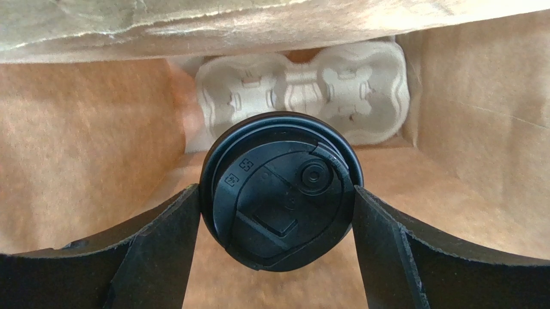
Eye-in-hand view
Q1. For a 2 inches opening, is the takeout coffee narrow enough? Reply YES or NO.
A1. NO

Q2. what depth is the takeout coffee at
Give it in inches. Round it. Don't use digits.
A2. five inches

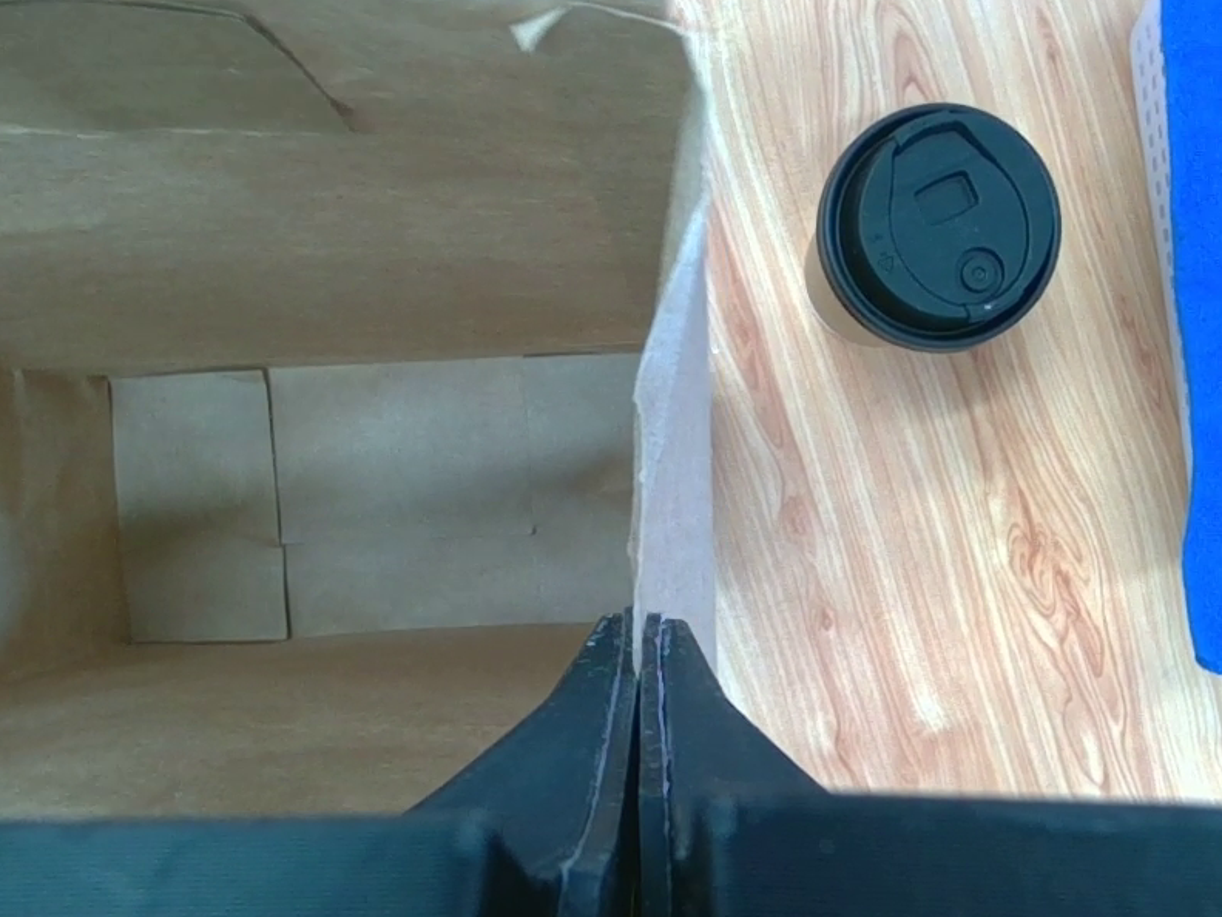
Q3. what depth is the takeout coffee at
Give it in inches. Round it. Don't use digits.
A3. fourteen inches

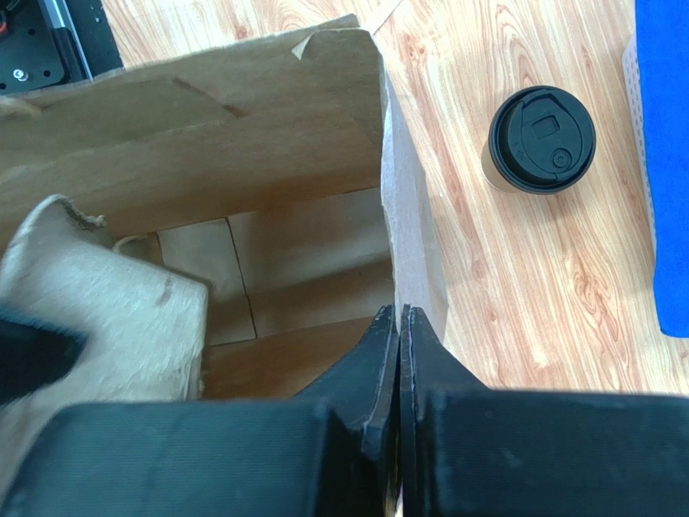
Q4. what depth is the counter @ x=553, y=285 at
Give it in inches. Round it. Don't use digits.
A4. nineteen inches

